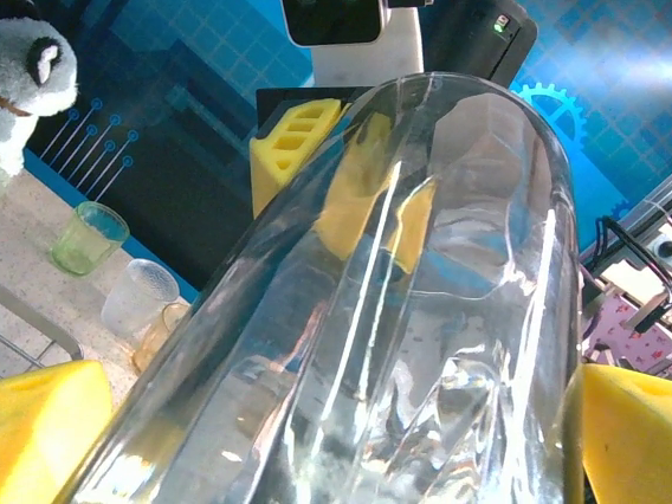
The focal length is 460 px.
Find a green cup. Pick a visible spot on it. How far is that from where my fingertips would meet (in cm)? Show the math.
Where the fingertips would meet: at (336, 388), depth ≈ 9.3 cm
Green cup: at (84, 238), depth ≈ 58.2 cm
Forward = object depth − fingertip depth = 58.2 − 9.3 = 48.9 cm
Right of the fingertips ≈ -31.3 cm
Down from the fingertips ≈ -1.0 cm
Total distance = √(forward² + right² + down²) = √(48.9² + (-31.3)² + (-1.0)²) = 58.1 cm
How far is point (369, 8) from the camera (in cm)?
18.4
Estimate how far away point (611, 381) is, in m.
0.08
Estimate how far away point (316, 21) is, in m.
0.19
